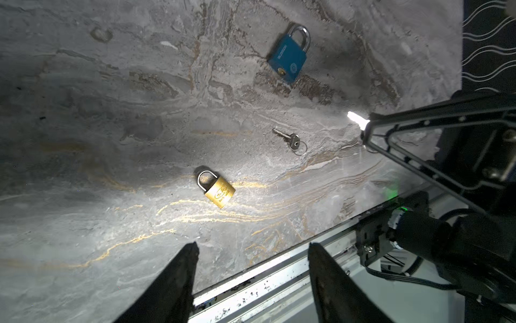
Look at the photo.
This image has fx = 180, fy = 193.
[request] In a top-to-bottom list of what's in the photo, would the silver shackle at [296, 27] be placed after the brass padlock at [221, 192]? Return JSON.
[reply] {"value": "no"}
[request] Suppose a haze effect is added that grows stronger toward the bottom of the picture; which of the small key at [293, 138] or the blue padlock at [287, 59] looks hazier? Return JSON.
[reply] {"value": "the small key"}
